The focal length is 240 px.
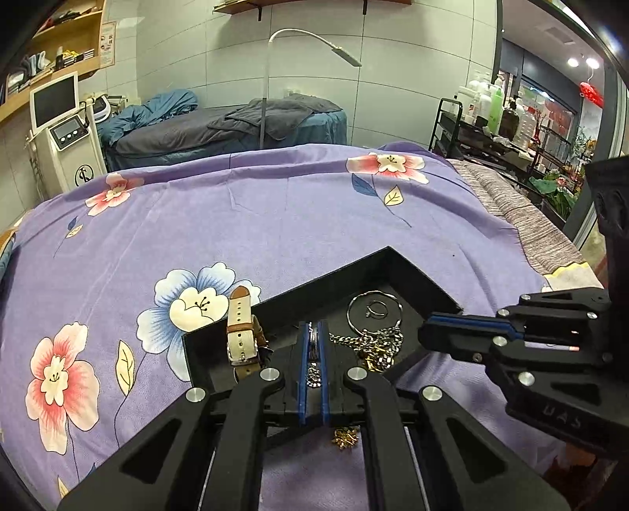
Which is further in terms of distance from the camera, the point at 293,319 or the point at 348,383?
the point at 293,319

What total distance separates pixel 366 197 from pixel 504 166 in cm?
69.4

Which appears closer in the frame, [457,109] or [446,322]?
[446,322]

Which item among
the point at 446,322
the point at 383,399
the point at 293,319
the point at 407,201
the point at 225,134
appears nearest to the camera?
the point at 383,399

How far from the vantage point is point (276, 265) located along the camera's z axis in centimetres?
26.3

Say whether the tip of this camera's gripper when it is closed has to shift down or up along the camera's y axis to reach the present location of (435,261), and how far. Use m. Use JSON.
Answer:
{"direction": "up", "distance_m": 0.040}

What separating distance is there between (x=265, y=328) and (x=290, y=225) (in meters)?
0.160

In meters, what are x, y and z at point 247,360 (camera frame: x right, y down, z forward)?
(-0.040, 0.056, 0.132)

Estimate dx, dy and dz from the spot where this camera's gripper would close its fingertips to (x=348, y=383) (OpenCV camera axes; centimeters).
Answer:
(1.2, 0.5, -5.5)

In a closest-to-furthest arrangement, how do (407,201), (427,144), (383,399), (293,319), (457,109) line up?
(383,399), (293,319), (407,201), (457,109), (427,144)

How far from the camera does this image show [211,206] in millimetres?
351

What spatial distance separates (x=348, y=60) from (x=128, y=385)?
1.277m

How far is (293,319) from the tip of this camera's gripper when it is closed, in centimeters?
7.4

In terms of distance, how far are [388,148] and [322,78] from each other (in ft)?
3.277

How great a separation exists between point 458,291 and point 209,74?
2015 mm

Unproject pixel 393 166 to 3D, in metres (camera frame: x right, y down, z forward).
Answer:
(0.152, -0.190, 0.415)

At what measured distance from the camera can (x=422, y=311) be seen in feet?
0.666

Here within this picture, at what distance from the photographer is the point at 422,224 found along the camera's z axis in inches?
11.75

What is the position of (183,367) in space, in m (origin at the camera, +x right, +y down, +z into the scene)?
(-0.112, 0.086, 0.172)

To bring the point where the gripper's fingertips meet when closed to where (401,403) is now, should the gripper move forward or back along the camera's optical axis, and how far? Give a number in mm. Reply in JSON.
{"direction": "back", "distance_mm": 62}

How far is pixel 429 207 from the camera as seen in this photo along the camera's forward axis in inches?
13.04

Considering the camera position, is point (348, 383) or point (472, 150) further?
point (472, 150)

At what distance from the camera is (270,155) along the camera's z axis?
1.429 ft

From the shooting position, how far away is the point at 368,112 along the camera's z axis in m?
1.146

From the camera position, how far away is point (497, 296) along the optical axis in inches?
7.90

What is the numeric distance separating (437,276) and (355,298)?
9.6 cm

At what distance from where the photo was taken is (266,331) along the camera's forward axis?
0.193 m
